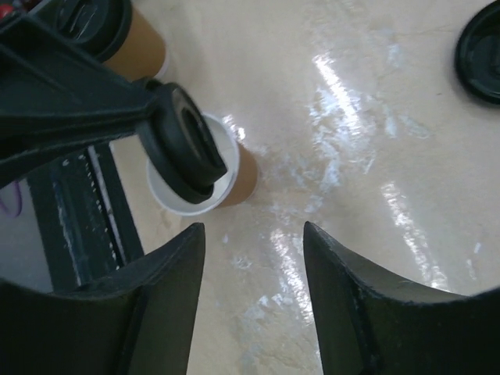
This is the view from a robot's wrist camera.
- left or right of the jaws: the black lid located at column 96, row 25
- left
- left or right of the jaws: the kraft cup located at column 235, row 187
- left
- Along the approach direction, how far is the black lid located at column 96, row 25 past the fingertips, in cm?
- Close to 22.7 centimeters.
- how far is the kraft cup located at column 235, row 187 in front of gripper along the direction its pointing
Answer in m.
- 0.097 meters along the approach axis.
